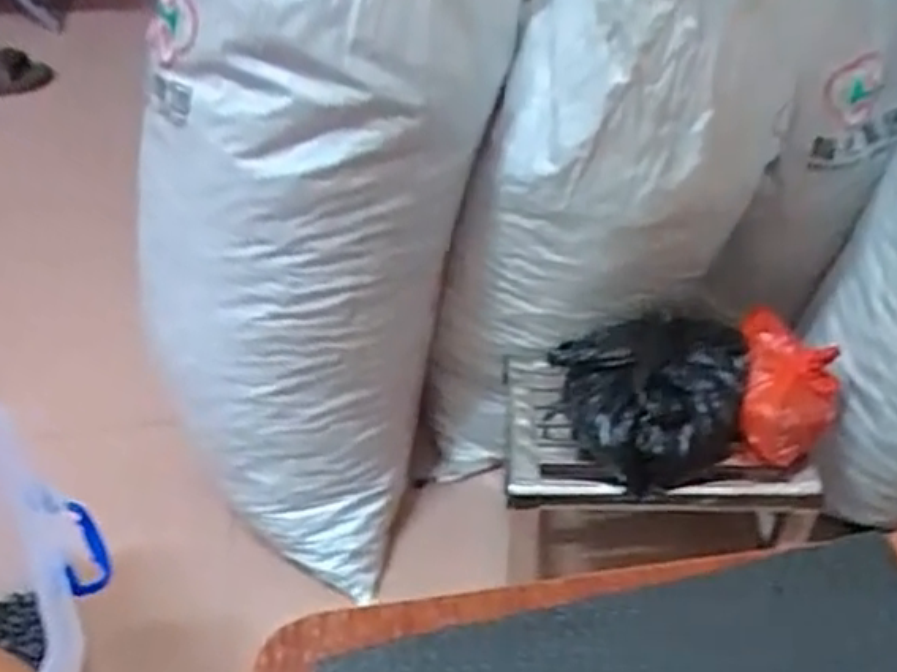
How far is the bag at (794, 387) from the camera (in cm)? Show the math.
Edge pixels: (769, 308), (767, 466)
True size ≈ 15.3 cm
Size in the image = sqrt((769 - 767)^2 + (466 - 308)^2) = 158 px
Focal length ≈ 940 px
Distance from the camera = focal length * true size / size in the image = 940 * 15.3 / 158 = 91.0 cm
